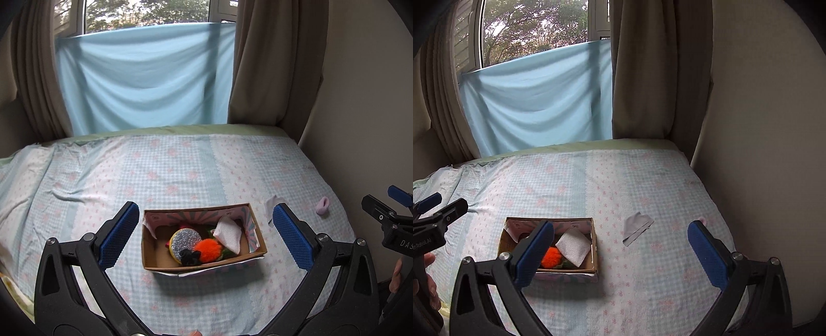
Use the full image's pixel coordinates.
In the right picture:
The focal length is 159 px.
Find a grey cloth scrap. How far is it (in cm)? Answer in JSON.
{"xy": [636, 229], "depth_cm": 51.6}
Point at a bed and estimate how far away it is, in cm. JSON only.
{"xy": [645, 186], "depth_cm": 66.0}
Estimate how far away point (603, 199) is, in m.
0.614
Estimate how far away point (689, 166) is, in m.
0.741
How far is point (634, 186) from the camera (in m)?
0.661
